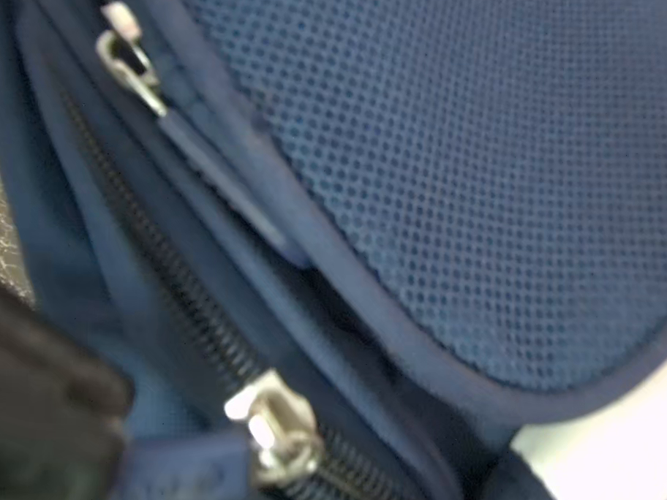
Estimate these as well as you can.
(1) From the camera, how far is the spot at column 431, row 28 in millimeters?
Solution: 84 millimetres
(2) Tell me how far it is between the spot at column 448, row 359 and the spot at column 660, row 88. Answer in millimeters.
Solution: 70 millimetres
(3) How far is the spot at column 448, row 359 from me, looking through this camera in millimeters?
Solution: 74 millimetres
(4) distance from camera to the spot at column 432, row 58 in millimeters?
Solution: 82 millimetres
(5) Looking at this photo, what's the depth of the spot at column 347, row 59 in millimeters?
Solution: 78 millimetres
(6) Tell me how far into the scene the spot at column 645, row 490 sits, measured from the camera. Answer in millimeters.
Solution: 80 millimetres
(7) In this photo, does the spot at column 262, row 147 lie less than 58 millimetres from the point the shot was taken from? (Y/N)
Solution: N
